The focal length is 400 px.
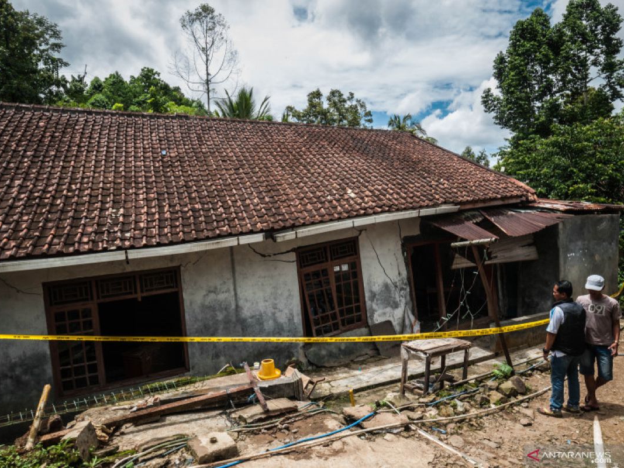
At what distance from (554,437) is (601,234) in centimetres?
730

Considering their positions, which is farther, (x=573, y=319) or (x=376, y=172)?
(x=376, y=172)

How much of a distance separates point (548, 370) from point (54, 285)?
8653 mm

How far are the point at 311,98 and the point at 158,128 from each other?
1825 centimetres

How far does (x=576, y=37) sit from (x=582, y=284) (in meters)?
17.5

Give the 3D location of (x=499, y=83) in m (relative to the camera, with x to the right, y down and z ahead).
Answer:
(10.10, -8.12, 21.80)

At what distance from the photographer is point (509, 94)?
20173 mm

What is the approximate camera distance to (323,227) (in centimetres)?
787

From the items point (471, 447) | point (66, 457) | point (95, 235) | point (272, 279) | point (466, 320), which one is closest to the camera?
point (66, 457)

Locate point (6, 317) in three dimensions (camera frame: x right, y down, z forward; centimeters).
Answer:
(-466, 128, 605)

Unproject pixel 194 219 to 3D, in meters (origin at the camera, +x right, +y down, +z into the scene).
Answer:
(-2.10, -0.27, 7.13)

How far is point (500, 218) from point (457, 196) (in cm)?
114

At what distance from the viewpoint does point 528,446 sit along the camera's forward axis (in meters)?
4.84

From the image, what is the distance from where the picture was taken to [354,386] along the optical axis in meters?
7.23

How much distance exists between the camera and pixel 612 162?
13.3 meters

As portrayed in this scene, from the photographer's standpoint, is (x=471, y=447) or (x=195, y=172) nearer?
(x=471, y=447)

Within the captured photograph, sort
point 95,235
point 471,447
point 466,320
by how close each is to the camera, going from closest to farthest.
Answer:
point 471,447
point 95,235
point 466,320

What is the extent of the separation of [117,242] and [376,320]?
225 inches

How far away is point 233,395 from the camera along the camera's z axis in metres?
5.47

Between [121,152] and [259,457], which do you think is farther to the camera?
[121,152]

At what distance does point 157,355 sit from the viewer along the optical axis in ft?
27.0

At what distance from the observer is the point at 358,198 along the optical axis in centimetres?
895

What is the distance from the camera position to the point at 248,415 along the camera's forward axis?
5.05 m
